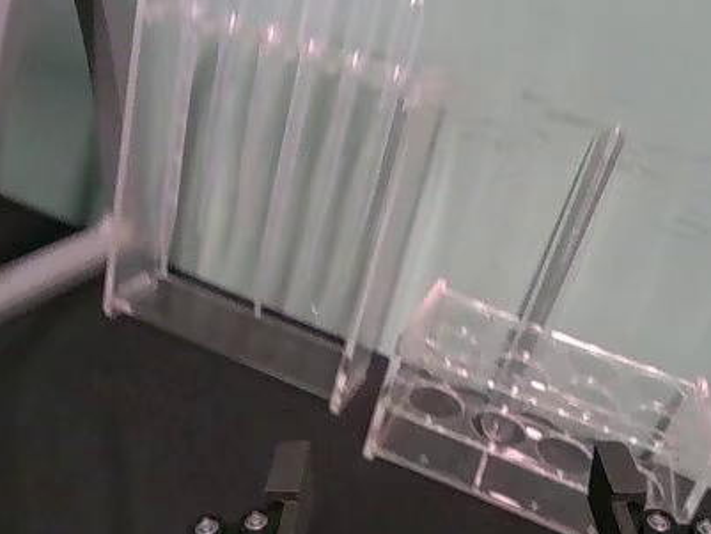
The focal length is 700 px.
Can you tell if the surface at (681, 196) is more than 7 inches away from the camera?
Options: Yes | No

Yes

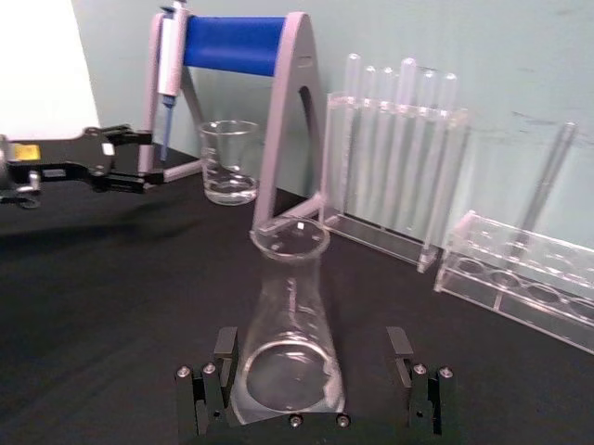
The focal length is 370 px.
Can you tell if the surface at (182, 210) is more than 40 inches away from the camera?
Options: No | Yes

No

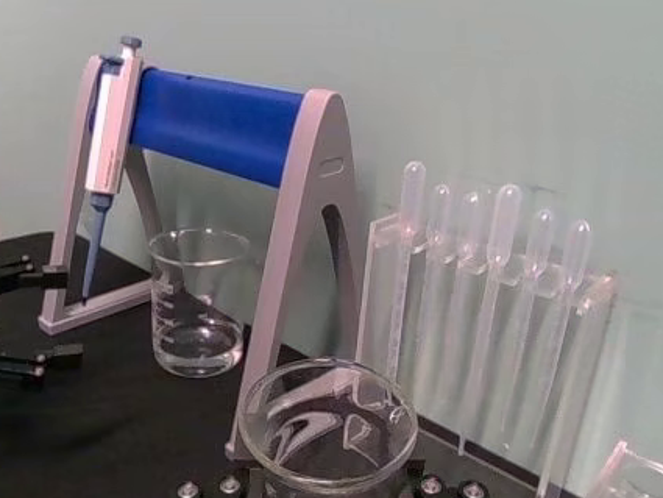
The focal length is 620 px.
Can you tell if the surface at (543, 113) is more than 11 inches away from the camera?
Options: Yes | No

Yes

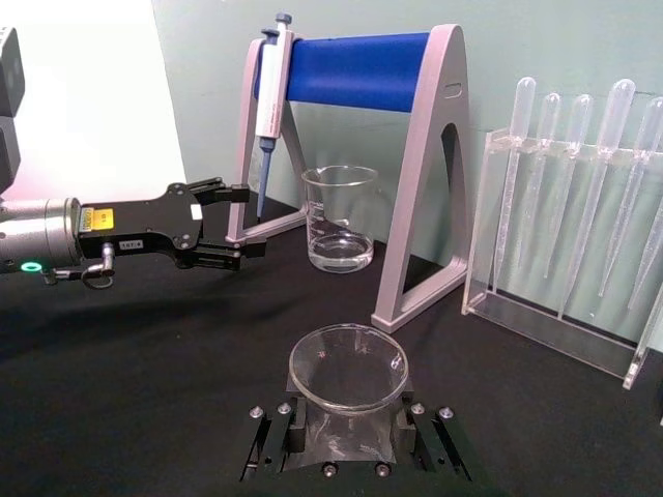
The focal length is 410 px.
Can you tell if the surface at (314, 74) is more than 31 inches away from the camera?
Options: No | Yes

No

